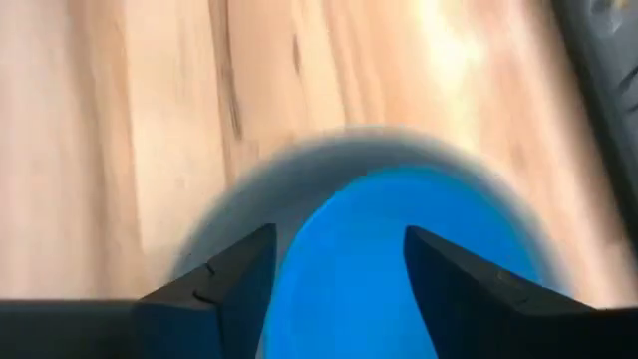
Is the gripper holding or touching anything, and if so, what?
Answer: Nothing that can be clearly seen
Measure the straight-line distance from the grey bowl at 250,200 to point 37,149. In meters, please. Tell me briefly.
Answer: Approximately 0.104 m.
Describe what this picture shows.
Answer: A blurry close-up shows two black gripper fingers over a bright blue rounded surface with a grey rounded shape around it, on a wooden surface with a dark object at the upper right.
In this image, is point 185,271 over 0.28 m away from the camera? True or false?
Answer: false
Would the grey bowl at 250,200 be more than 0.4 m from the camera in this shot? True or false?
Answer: false
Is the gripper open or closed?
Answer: The gripper is open, with a gap between its two fingers.
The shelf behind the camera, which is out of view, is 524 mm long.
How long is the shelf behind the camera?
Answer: 524 mm
